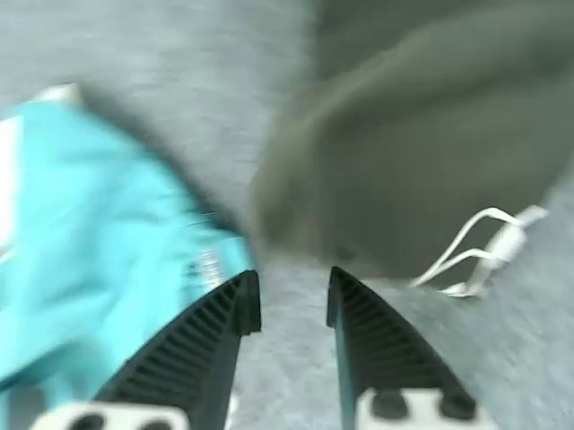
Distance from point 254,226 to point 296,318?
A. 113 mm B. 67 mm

B

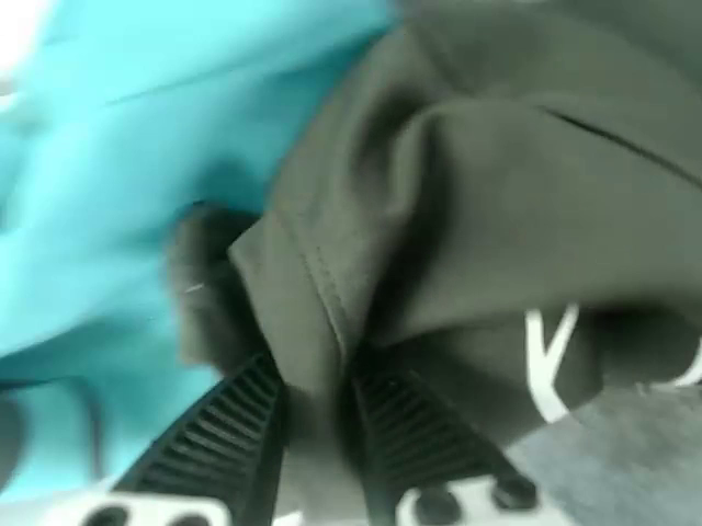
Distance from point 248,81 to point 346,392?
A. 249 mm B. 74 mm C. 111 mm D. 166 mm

B

